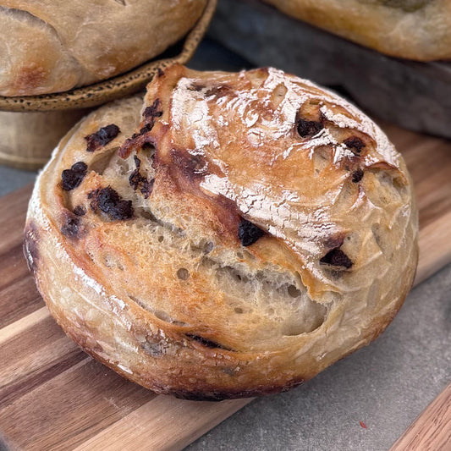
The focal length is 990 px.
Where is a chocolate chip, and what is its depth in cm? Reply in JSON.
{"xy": [110, 204], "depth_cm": 48.3}
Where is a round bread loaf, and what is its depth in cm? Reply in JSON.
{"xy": [222, 234], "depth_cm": 47.0}
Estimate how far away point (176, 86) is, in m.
0.517
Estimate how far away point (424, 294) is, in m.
0.564
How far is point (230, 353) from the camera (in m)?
0.460
